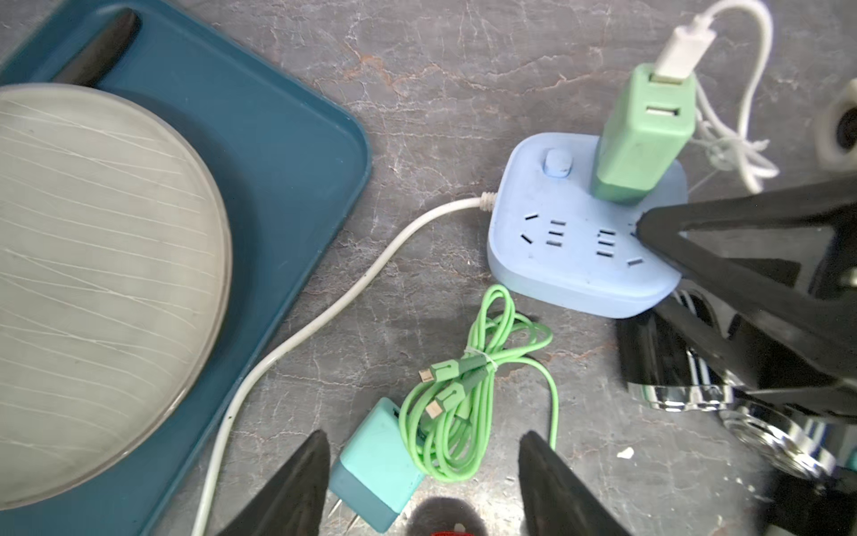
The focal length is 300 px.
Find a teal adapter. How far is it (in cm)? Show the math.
Location: (377, 459)
Edges: (349, 439), (415, 489)
Span in pixels = √((415 - 349)² + (489 - 439)²) = 83 px
Actual span ≈ 4.1 cm
Distance from the camera = focal length · actual span / span in pixels = 300 · 4.1 / 83 = 14.8 cm
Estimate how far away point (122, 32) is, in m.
0.20
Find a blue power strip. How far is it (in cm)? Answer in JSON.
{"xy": [579, 250], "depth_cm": 14.5}
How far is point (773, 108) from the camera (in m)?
0.25
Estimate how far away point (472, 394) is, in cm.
16.0
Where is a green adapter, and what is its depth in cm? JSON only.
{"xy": [644, 139], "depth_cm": 11.9}
